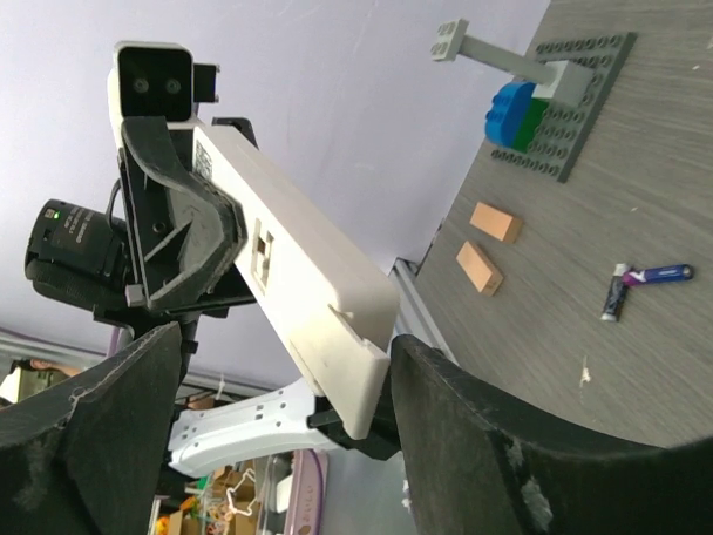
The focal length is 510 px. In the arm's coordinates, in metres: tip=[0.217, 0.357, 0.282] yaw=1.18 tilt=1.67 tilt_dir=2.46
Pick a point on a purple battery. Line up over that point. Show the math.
Purple battery: at (656, 276)
Going straight down, the gripper lands at: (297, 344)
Gap right in the picture ≈ 0.007 m
Gap up in the picture ≈ 0.162 m
Picture right, in the arm's axes = (cos(yaw), sin(yaw)) = (cos(1.18), sin(1.18)) = (0.381, 0.925)
Picture up, in the arm's axes = (-sin(yaw), cos(yaw)) = (-0.925, 0.381)
Move = gap right * picture right + gap up * picture up = 0.007 * (0.381, 0.925) + 0.162 * (-0.925, 0.381) = (-0.147, 0.068) m
New position = tip + move = (0.217, 0.357) + (-0.147, 0.068) = (0.070, 0.425) m
Distance to move = sqrt((-0.147)^2 + 0.068^2) = 0.162 m
Lined up before the move (within 0.02 m)? 0.162 >= 0.02, so no
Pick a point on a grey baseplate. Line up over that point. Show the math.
Grey baseplate: at (581, 110)
Going straight down, the gripper lands at: (297, 344)
Gap right in the picture ≈ 0.070 m
Gap up in the picture ≈ 0.333 m
Picture right, in the arm's axes = (cos(yaw), sin(yaw)) = (cos(1.18), sin(1.18)) = (0.381, 0.925)
Picture up, in the arm's axes = (-sin(yaw), cos(yaw)) = (-0.925, 0.381)
Move = gap right * picture right + gap up * picture up = 0.070 * (0.381, 0.925) + 0.333 * (-0.925, 0.381) = (-0.281, 0.192) m
New position = tip + move = (0.217, 0.357) + (-0.281, 0.192) = (-0.064, 0.549) m
Distance to move = sqrt((-0.281)^2 + 0.192^2) = 0.340 m
Lined up before the move (within 0.02 m)? 0.340 >= 0.02, so no
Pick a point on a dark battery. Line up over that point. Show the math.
Dark battery: at (610, 300)
Going straight down, the gripper lands at: (297, 344)
Gap right in the picture ≈ -0.026 m (measured parallel to the ground, though from here the point appears right of the landing spot)
Gap up in the picture ≈ 0.179 m
Picture right, in the arm's axes = (cos(yaw), sin(yaw)) = (cos(1.18), sin(1.18)) = (0.381, 0.925)
Picture up, in the arm's axes = (-sin(yaw), cos(yaw)) = (-0.925, 0.381)
Move = gap right * picture right + gap up * picture up = -0.026 * (0.381, 0.925) + 0.179 * (-0.925, 0.381) = (-0.175, 0.044) m
New position = tip + move = (0.217, 0.357) + (-0.175, 0.044) = (0.042, 0.401) m
Distance to move = sqrt((-0.175)^2 + 0.044^2) = 0.180 m
Lined up before the move (within 0.02 m)? 0.180 >= 0.02, so no
